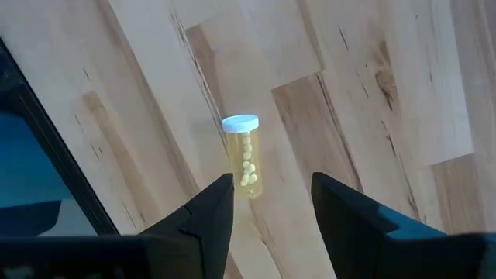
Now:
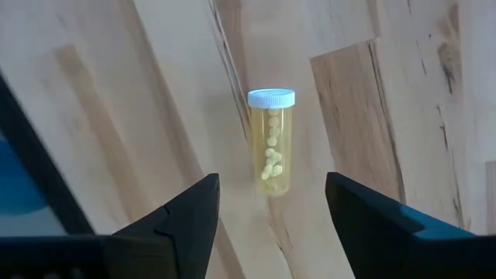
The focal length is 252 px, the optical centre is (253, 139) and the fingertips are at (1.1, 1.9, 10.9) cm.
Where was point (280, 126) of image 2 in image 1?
[251, 144]
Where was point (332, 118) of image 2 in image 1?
[294, 134]
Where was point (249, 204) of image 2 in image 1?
[236, 206]
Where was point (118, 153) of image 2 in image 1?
[131, 168]
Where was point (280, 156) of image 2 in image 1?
[254, 167]
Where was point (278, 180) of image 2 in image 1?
[254, 186]
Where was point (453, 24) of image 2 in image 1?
[384, 55]
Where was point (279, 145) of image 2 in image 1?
[252, 158]
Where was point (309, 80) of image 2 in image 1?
[272, 106]
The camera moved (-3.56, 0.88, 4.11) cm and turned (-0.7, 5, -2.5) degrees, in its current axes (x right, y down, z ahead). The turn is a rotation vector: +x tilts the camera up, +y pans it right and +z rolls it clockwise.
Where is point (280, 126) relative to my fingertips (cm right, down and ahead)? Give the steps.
In image 1: (251, 144)
Lens distortion: small
With the camera's turn undone = (251, 144) rotated by (0.7, -5, 2.5) degrees = (229, 140)
Shift in x = 229 − 280 = -51 px
Pixels from centre = 229 − 253 = -24 px
Depth = (focal length × move right − pixels from centre × move ahead) / shift = (252 × (-3.56) − (-24) × 4.11) / (-51) = (-897.12 − (-98.64)) / (-51) = -798.48 / (-51) = 15.7 cm
Right of the camera = (x − centre x) × depth / focal length = (280 − 253) × 15.7 / 252 = 1.7 cm
Down from the camera = (y − centre y) × depth / focal length = (126 − 139) × 15.7 / 252 = -0.8 cm
From the fingertips = (right, down, depth) − fingertips = (1.7, -0.8, 15.7) − (1.1, 1.9, 10.9) = (0.6, -2.7, 4.8) cm
Would closing now pinch that exact spot? no
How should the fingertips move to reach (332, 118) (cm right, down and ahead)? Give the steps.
In image 1: (294, 134)
Lens distortion: small
With the camera's turn undone = (294, 134) rotated by (0.7, -5, 2.5) degrees = (272, 132)
Shift in x = 272 − 332 = -60 px
Pixels from centre = 272 − 253 = 19 px
Depth = (focal length × move right − pixels from centre × move ahead) / shift = (252 × (-3.56) − 19 × 4.11) / (-60) = (-897.12 − 78.09) / (-60) = -975.21 / (-60) = 16.3 cm
Right of the camera = (x − centre x) × depth / focal length = (332 − 253) × 16.3 / 252 = 5.1 cm
Down from the camera = (y − centre y) × depth / focal length = (118 − 139) × 16.3 / 252 = -1.4 cm
From the fingertips = (right, down, depth) − fingertips = (5.1, -1.4, 16.3) − (1.1, 1.9, 10.9) = (4.0, -3.3, 5.4) cm
Would closing now pinch that exact spot? no
